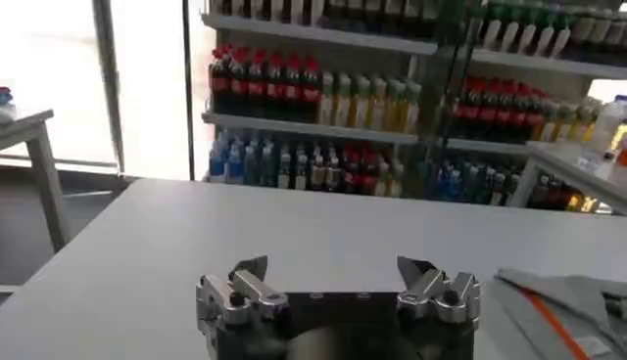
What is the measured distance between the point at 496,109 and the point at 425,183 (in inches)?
17.20

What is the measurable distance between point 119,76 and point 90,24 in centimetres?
28.0

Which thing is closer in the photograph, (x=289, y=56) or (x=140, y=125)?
(x=289, y=56)

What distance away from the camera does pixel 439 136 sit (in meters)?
1.26

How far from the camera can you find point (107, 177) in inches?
83.02

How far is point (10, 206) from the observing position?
185.4 centimetres

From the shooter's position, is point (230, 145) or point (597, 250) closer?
point (597, 250)

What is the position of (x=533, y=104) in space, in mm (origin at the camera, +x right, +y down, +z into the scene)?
(919, -336, 1345)

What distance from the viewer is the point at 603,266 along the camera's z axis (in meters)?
0.51

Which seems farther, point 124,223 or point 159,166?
point 159,166

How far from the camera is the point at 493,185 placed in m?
1.47

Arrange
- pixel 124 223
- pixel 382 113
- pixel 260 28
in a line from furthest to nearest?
pixel 382 113, pixel 260 28, pixel 124 223

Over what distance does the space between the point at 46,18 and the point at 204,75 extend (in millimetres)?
899

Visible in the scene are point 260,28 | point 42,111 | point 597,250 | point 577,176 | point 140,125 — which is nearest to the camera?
point 597,250

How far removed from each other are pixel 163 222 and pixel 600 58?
175.7cm

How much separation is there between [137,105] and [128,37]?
366mm

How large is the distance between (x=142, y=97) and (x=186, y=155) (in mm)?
414

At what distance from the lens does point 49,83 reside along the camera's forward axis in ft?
6.03

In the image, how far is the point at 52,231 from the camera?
1.03 m

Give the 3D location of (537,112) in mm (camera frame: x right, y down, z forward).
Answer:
(945, -303, 1360)

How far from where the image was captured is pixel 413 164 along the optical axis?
1399 millimetres

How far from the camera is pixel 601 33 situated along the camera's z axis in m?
1.27

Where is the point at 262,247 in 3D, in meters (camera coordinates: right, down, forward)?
(-0.072, 0.087, 0.443)
